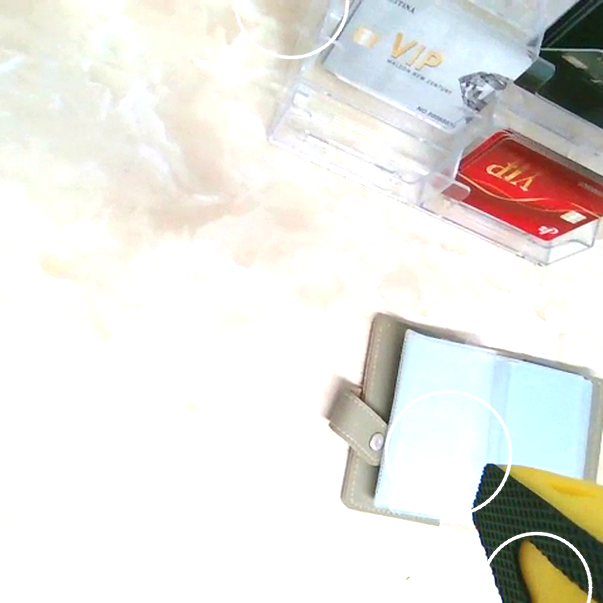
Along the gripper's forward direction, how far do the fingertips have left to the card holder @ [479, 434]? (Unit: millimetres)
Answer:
146mm
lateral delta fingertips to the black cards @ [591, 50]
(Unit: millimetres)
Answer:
171mm to the right
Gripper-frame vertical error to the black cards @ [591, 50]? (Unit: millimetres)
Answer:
79mm up
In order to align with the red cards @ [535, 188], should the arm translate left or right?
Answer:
Right
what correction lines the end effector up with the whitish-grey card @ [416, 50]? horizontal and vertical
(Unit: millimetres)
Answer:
88mm to the right, 79mm up
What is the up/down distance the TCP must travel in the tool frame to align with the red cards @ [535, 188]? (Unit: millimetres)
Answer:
11mm up
